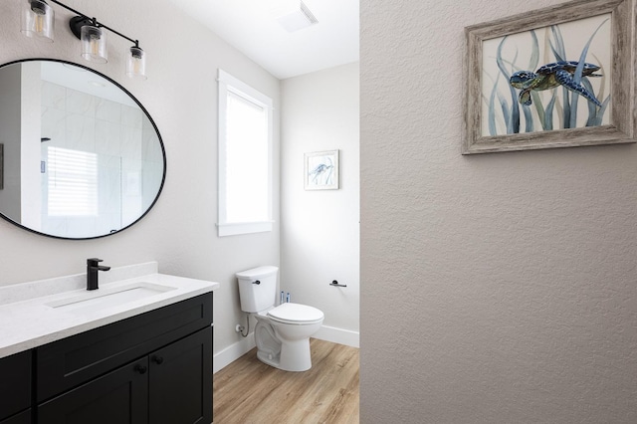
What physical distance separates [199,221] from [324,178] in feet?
4.11

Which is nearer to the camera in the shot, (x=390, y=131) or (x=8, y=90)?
(x=390, y=131)

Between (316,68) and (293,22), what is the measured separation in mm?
844

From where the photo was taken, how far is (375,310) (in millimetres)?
1115

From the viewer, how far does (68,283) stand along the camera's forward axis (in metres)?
1.62

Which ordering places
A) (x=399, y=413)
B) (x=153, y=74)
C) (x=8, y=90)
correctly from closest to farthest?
(x=399, y=413) → (x=8, y=90) → (x=153, y=74)

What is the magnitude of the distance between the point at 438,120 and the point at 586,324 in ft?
2.29

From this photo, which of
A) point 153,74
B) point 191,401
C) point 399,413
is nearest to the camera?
point 399,413

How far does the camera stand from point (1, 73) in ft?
4.54

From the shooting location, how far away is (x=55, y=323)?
3.88 ft

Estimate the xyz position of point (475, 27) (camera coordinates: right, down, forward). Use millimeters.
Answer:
(467, -550, 955)

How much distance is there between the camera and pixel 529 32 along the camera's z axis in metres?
0.90

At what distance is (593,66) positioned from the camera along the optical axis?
2.73ft

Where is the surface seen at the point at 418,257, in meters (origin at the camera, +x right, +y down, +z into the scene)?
(0.33, 0.15, 1.05)

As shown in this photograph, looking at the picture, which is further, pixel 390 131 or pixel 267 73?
pixel 267 73

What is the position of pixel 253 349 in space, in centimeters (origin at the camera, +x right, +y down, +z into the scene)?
(-59, 125, 290)

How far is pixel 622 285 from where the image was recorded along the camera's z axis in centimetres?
83

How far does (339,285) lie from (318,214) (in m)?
0.71

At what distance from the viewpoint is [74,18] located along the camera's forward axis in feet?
5.27

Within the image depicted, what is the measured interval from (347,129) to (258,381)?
2.24 meters

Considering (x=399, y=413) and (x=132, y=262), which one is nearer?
(x=399, y=413)

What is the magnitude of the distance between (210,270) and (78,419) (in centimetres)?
132

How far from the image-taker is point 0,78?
4.52 ft
